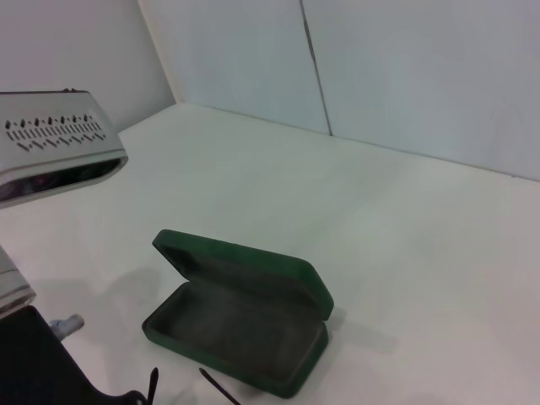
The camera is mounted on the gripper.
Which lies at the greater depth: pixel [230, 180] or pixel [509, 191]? That's pixel [230, 180].
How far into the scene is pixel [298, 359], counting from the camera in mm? The depth is 392 mm.
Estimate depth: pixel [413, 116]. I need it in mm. Somewhere near 573 mm.
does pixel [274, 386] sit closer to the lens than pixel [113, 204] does yes
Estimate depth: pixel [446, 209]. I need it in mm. I'd say 512 mm.
